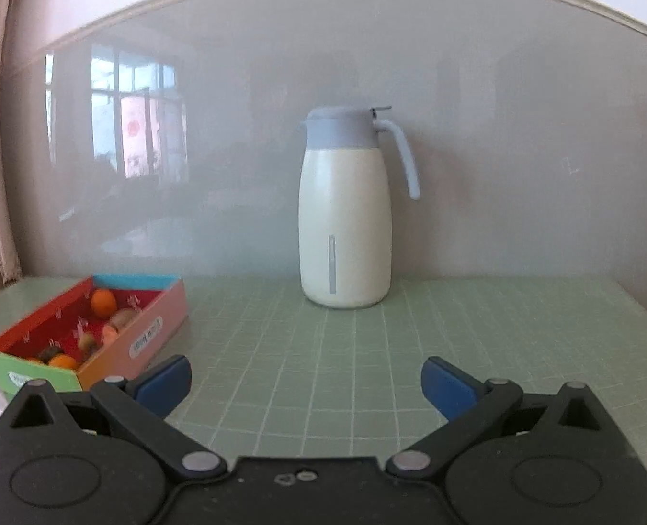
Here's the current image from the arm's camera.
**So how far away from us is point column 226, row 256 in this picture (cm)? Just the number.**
60.9

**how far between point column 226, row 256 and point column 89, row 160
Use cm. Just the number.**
35.6

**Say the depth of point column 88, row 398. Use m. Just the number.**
0.076

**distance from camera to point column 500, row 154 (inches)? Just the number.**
20.0

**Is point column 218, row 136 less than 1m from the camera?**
Yes

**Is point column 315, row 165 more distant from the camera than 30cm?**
Yes

